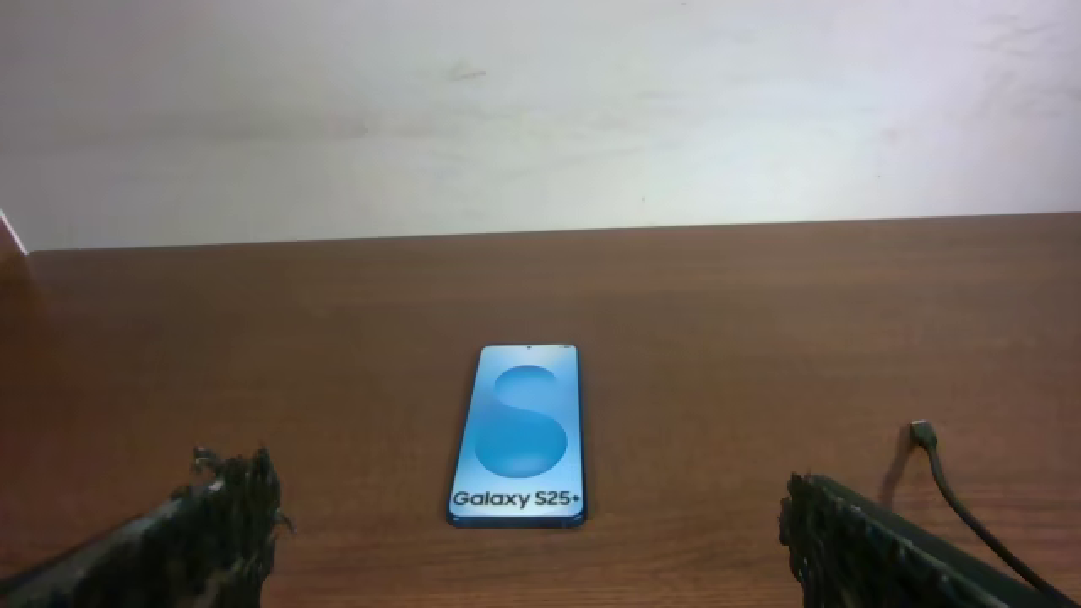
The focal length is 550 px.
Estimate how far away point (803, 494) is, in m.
0.10
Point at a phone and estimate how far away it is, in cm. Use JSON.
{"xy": [519, 475], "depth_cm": 31.7}
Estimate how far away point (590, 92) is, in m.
0.56
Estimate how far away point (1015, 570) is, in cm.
26.2
